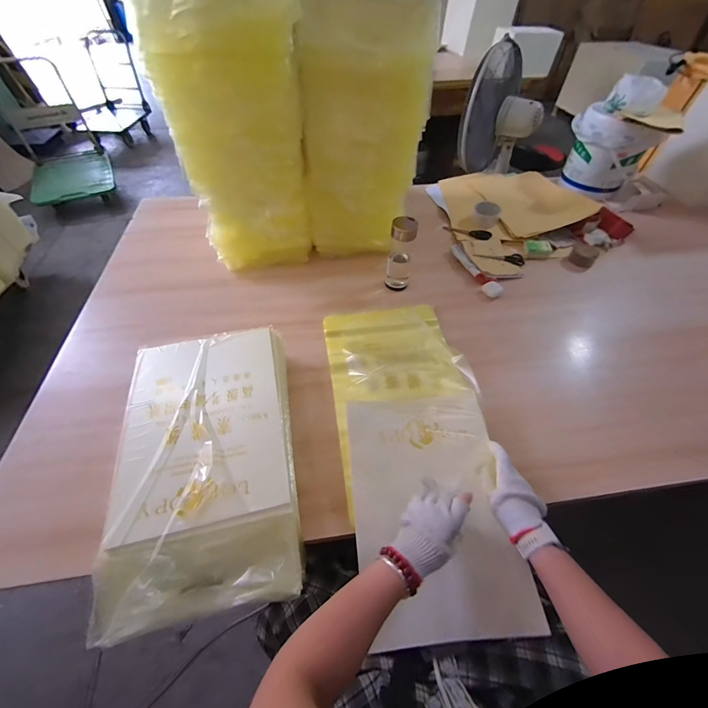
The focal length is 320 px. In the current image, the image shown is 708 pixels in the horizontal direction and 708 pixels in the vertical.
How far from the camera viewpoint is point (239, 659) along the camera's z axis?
1214 mm

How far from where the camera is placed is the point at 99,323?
80.6 cm

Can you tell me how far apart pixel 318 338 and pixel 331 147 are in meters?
0.471

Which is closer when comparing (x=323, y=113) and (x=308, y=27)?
(x=308, y=27)

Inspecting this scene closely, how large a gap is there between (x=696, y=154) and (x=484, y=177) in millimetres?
677

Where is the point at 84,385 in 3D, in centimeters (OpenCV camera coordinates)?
(-56.7, 6.7, 67.1)

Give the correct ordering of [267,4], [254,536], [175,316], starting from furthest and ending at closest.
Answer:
[175,316], [267,4], [254,536]

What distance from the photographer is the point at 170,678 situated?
104.3 cm

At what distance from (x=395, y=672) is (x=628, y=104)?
154.9 cm

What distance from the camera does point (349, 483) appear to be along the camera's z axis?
0.560 meters

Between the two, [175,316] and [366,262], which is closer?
[175,316]

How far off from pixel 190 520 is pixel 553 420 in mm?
763

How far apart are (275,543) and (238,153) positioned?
80.4 centimetres

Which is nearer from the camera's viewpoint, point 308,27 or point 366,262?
point 308,27

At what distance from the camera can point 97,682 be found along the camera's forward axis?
40.03 inches

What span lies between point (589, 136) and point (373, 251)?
0.832 metres

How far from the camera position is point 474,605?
0.485m

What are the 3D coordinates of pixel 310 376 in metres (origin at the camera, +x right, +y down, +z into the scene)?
(-0.098, 0.050, 0.715)

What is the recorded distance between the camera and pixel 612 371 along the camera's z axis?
81.4cm

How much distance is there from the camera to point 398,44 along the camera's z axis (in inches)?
24.39

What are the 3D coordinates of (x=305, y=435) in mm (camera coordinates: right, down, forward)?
(-98, 164, 641)

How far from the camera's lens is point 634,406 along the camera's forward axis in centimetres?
75.5

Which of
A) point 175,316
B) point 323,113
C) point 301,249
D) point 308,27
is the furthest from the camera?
point 301,249
